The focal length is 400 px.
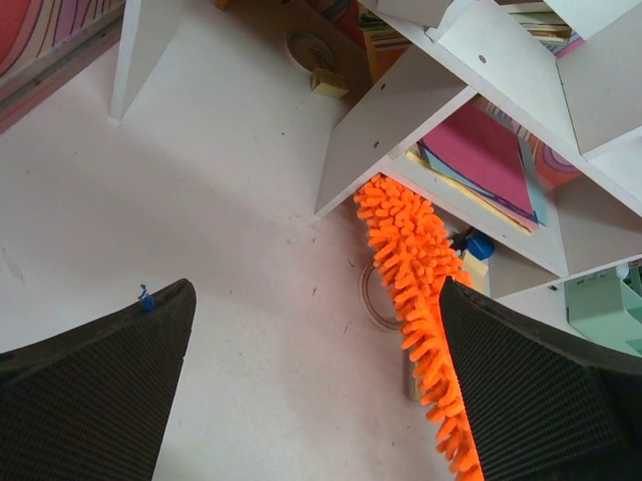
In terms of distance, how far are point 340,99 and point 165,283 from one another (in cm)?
39.3

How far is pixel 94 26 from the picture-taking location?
0.48 metres

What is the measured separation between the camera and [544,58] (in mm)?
401

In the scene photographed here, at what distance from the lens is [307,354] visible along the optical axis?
409 mm

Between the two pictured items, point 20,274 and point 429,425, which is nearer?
point 20,274

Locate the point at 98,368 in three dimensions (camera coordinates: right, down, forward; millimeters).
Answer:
(-49, 28, 86)

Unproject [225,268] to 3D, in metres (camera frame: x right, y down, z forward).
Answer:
(-0.097, 0.028, 0.398)

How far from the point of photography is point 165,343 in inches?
4.77

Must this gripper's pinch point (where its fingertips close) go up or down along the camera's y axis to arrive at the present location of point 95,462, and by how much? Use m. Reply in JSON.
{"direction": "down", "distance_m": 0.031}

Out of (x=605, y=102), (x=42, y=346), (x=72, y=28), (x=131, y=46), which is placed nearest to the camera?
(x=42, y=346)

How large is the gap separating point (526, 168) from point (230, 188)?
0.41m

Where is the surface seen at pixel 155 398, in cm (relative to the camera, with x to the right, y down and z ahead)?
(-4.9, 4.7, 11.5)

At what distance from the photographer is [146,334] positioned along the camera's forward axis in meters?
0.11

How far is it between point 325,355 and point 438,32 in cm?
31.5

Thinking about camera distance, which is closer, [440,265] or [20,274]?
[20,274]

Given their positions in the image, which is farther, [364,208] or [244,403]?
[364,208]

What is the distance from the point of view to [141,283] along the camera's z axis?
0.35m

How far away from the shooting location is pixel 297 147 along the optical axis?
1.694 ft

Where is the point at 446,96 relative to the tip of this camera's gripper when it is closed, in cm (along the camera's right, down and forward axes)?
(10.6, -13.7, 17.6)

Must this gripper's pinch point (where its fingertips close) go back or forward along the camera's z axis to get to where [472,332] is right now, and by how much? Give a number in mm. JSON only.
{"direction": "back", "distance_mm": 34}

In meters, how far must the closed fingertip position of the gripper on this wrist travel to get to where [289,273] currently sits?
0.29

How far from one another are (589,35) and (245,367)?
472 mm

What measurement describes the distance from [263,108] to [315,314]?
0.896ft

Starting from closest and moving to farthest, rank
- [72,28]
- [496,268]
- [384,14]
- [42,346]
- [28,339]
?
1. [42,346]
2. [384,14]
3. [28,339]
4. [72,28]
5. [496,268]

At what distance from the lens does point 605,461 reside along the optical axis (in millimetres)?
66

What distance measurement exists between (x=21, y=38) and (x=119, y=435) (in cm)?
45.6

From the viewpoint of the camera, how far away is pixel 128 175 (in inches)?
15.08
